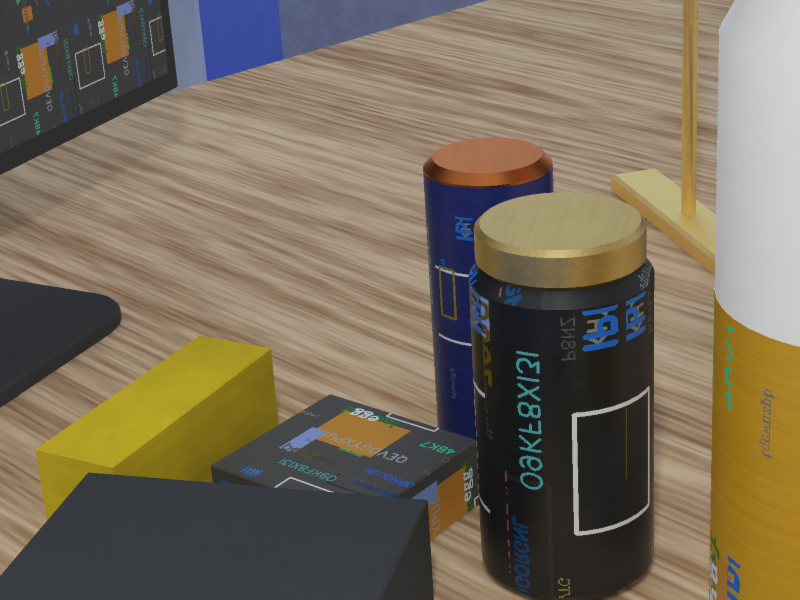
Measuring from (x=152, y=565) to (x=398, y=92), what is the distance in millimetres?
723

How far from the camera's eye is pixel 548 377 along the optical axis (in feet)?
1.866

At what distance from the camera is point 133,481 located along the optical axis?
0.613 meters

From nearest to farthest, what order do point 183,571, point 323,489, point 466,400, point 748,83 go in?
point 748,83 → point 183,571 → point 323,489 → point 466,400

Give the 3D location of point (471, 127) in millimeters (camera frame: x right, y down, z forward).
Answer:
(50, -120, 1146)

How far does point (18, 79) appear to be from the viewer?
0.889m

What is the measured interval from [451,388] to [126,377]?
0.194 meters

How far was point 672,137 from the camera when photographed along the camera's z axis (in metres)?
1.099

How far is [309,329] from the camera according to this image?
0.850m

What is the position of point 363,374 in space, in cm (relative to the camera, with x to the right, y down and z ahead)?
(-1.8, 3.6, 79.8)

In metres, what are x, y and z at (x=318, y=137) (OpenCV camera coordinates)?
(-0.057, -0.113, 1.146)

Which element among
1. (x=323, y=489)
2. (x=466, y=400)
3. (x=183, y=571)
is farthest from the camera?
(x=466, y=400)

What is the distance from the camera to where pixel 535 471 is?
586 millimetres

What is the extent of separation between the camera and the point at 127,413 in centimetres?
66.9

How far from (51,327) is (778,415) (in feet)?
1.585

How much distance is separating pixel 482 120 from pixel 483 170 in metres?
0.509

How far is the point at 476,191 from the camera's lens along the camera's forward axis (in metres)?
0.652

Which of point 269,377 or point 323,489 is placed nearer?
point 323,489

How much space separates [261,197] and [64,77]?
0.165 meters

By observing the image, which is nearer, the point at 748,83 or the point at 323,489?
the point at 748,83

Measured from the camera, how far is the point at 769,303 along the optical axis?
447 millimetres

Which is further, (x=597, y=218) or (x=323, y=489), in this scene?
(x=323, y=489)

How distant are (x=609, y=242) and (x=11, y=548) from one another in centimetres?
28.2
